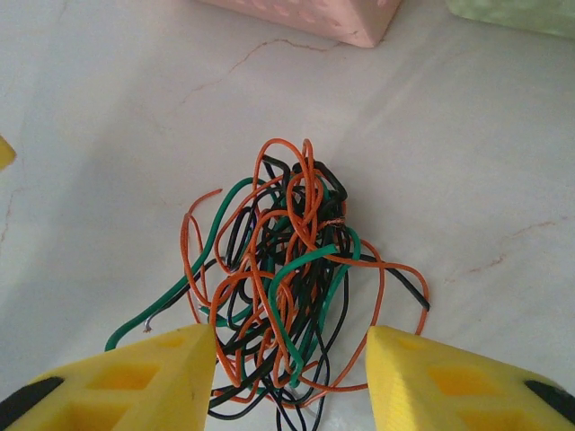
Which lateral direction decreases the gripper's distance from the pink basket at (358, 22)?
Right
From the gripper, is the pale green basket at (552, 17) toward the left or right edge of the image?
Right
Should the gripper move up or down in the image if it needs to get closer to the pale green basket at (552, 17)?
Up
